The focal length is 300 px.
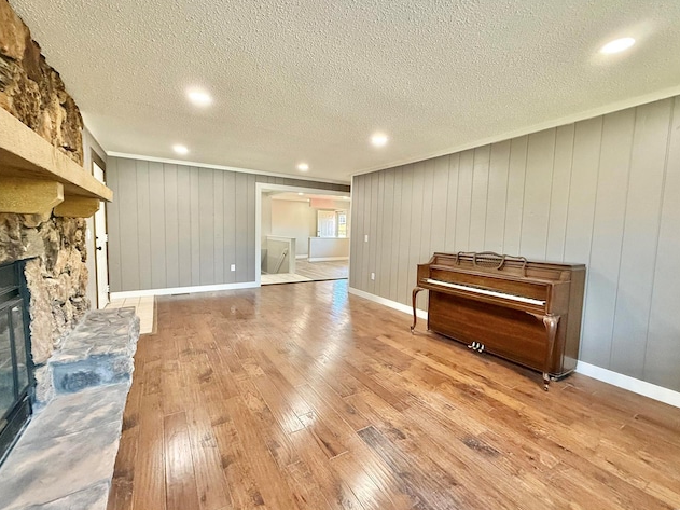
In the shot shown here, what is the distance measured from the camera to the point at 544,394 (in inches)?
87.2

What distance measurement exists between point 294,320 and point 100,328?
6.71 ft

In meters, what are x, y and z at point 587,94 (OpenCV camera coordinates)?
(1.79, -1.16, 2.15)

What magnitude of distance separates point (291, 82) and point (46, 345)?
217 centimetres

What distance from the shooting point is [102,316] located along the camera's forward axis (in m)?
2.42

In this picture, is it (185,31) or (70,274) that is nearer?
(185,31)

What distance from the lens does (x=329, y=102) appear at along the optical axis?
2412 millimetres

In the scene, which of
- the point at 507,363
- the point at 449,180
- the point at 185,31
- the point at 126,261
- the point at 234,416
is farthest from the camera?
the point at 126,261

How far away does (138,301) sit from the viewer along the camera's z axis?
450 cm

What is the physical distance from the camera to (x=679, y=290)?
208 centimetres

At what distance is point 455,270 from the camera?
3.04 m

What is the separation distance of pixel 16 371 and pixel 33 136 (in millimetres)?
1198

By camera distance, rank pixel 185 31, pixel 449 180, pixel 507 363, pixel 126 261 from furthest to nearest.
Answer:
1. pixel 126 261
2. pixel 449 180
3. pixel 507 363
4. pixel 185 31

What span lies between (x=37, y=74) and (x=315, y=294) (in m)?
4.24

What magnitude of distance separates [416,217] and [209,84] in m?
2.98

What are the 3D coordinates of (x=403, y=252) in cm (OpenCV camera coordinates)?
(95, -3, 445)

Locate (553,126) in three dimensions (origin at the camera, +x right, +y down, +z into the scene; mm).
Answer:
(1943, -1168, 2709)

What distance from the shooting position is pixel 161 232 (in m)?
4.84

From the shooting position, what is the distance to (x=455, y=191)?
3.69 m

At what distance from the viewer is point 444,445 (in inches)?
65.3

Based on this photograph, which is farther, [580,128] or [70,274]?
[580,128]

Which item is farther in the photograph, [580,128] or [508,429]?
[580,128]

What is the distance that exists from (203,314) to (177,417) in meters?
2.28
